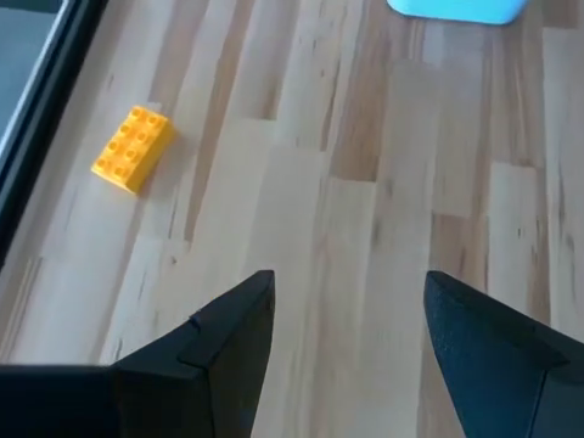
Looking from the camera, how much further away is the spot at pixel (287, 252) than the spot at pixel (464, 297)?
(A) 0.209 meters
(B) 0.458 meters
(A)
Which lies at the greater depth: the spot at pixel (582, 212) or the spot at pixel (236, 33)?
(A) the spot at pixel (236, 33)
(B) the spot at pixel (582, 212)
(A)
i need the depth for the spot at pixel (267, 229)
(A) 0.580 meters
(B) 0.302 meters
(B)
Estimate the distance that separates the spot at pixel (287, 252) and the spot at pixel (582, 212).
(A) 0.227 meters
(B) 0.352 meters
(A)
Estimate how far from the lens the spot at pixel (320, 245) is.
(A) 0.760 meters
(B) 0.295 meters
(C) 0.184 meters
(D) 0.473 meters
(B)
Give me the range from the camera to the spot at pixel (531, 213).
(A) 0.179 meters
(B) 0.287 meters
(B)
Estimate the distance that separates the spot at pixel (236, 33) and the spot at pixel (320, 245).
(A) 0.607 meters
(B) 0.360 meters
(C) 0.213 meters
(C)
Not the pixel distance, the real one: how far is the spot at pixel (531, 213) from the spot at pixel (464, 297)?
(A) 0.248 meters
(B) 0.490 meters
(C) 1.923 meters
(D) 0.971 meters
(A)
